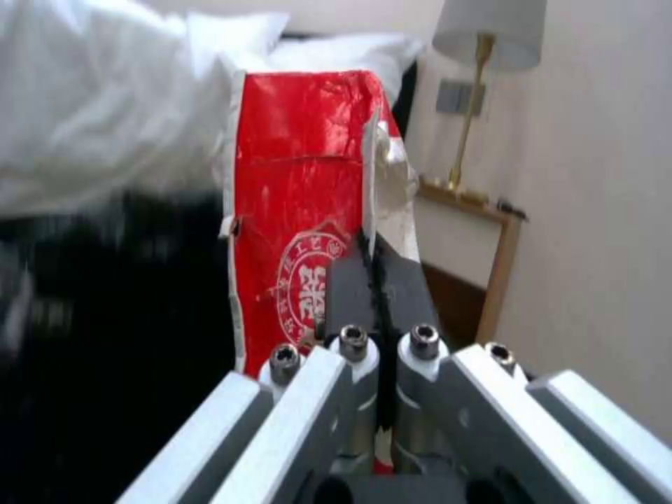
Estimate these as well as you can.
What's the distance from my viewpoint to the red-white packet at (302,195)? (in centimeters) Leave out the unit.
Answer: 16.2
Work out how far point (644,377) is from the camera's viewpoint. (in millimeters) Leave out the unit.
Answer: 1021
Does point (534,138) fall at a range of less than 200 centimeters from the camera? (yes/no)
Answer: yes
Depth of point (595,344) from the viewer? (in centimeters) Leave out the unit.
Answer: 108.5
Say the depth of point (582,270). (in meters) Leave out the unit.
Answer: 1.101
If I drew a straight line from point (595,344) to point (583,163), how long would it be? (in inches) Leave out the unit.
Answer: 17.4
